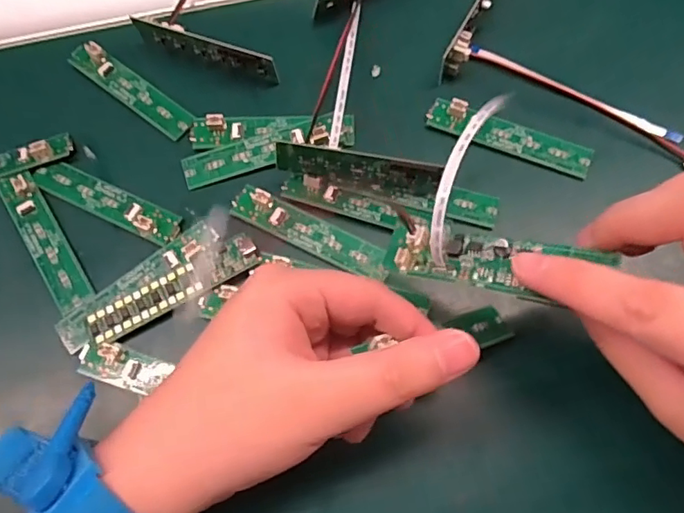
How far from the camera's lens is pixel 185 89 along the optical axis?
291 mm

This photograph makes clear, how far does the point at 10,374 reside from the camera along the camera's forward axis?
253 mm

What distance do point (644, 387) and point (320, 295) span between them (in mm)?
113

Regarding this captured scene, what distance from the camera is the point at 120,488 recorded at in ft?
0.535

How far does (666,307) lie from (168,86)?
25.6 cm

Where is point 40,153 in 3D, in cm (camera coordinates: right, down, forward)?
(-15.3, -5.2, 27.2)

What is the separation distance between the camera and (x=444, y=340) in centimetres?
16.6

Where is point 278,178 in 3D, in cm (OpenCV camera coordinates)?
(-3.2, -3.9, 26.7)

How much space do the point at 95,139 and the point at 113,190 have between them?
33 millimetres

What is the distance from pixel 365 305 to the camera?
19.4 centimetres

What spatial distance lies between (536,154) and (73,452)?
0.786 feet

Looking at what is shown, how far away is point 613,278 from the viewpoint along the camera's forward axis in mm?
166

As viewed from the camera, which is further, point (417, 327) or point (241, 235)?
point (241, 235)

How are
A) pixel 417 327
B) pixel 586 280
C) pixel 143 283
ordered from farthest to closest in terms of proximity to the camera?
pixel 143 283 > pixel 417 327 > pixel 586 280

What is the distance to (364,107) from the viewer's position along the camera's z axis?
28.8cm

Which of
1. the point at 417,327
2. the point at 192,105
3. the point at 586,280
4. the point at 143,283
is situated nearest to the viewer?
the point at 586,280

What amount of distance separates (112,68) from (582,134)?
0.834 ft

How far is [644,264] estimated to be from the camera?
0.633 feet

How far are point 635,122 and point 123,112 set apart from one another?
0.267m

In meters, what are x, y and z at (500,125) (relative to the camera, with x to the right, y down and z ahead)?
(0.082, -0.067, 0.277)

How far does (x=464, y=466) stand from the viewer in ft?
0.764

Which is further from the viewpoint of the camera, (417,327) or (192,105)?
(192,105)

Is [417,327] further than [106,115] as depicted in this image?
No
